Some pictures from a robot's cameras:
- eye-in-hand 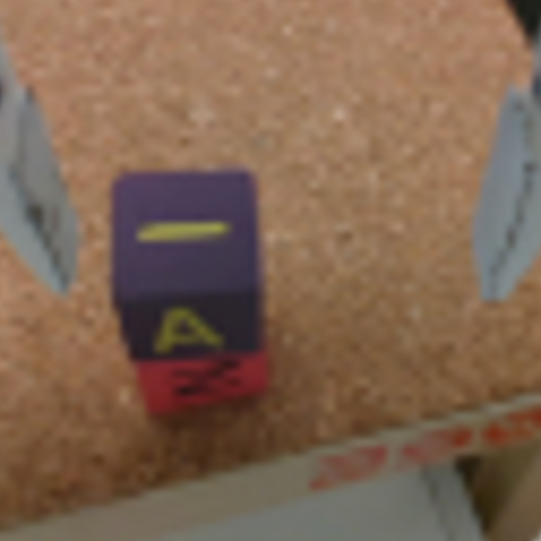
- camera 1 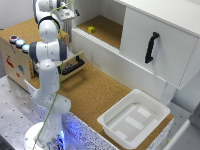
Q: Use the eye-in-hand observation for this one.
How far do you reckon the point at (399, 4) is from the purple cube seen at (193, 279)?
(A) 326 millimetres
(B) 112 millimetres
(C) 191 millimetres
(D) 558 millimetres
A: C
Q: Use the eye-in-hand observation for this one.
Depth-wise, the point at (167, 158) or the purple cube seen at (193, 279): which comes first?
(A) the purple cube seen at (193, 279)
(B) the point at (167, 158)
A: A
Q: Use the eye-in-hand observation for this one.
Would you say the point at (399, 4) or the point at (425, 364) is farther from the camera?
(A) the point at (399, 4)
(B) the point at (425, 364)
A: A
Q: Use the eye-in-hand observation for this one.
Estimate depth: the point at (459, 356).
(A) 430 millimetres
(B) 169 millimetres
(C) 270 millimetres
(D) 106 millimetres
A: C
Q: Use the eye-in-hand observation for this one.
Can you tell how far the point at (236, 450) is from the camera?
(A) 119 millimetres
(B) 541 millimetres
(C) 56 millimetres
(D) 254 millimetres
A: D
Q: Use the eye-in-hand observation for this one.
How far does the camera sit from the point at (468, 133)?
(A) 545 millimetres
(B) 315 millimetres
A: B
